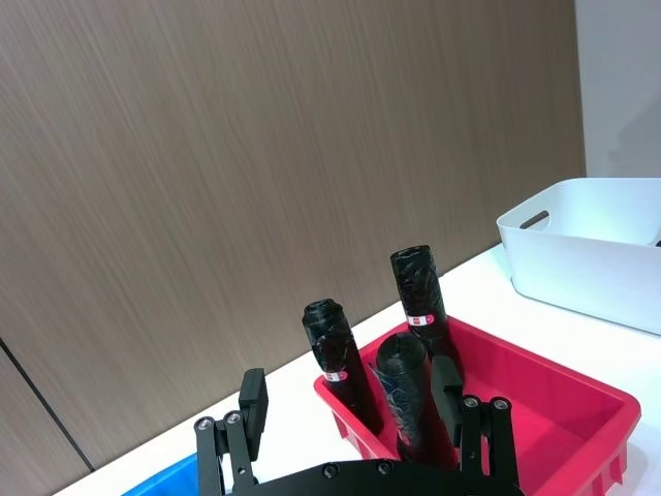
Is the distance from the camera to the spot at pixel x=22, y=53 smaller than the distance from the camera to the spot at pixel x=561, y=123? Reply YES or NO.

YES.

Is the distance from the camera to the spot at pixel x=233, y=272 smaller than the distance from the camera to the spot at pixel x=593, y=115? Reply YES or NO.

YES.

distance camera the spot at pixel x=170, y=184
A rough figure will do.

50 centimetres.

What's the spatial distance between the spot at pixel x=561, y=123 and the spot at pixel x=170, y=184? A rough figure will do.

73 centimetres.

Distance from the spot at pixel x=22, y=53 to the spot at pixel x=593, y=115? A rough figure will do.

92 centimetres.

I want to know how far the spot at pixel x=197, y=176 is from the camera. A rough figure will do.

51 centimetres.

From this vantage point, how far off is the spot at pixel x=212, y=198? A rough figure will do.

52 centimetres.

